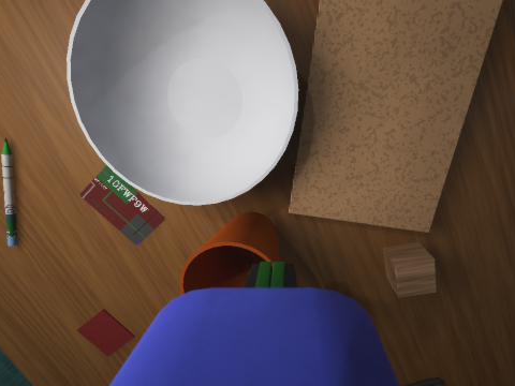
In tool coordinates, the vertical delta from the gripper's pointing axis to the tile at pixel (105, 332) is 191mm down.
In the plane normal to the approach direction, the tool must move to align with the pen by 308mm to the left and 6mm up.
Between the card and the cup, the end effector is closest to the cup.
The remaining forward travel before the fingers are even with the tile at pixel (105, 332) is 153mm.
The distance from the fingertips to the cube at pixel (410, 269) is 179mm.
